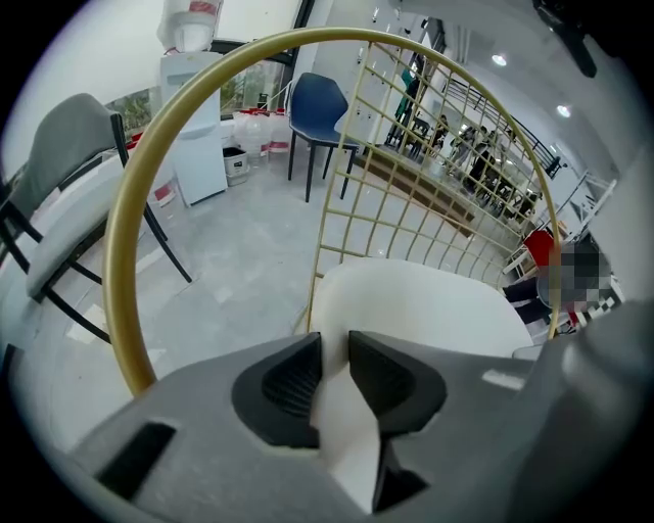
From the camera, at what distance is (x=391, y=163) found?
1.789m

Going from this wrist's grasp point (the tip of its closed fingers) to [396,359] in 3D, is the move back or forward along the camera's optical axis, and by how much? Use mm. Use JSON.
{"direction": "back", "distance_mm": 43}

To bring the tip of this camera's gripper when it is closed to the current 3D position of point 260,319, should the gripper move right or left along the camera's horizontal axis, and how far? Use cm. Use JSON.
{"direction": "left", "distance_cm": 26.5}

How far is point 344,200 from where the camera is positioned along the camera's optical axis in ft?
3.732

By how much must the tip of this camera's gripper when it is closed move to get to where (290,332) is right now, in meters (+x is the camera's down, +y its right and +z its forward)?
(0.205, -0.152, 0.411)

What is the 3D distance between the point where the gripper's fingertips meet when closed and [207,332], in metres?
0.579

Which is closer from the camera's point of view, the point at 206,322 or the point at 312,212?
the point at 206,322

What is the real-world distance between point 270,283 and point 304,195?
0.710 m

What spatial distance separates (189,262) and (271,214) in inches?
19.64

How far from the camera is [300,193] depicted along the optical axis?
1051 millimetres

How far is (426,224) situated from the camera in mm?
1299

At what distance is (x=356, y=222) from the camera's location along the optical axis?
102.6 cm

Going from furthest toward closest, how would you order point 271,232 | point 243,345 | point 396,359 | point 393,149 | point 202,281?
point 393,149 > point 271,232 > point 202,281 > point 243,345 > point 396,359

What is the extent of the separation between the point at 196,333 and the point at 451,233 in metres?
2.051

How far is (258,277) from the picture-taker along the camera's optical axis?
23.97 inches

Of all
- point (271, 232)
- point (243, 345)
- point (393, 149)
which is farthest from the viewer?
point (393, 149)

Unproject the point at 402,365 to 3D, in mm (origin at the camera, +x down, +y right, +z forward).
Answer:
(53, 36, 66)

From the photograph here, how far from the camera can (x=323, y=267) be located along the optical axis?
0.744 m

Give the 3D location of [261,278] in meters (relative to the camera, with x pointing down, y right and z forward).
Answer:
(0.072, -0.289, 0.611)

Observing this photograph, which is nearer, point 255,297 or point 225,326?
point 225,326

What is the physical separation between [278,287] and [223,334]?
0.894ft

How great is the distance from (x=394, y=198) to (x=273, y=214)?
1205 mm

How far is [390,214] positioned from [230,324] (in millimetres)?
1303

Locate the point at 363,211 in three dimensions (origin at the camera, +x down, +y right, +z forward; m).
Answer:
(-0.373, 0.247, 1.126)

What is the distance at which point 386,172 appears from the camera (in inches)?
65.30

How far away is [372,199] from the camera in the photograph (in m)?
1.295

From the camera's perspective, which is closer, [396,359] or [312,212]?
[396,359]
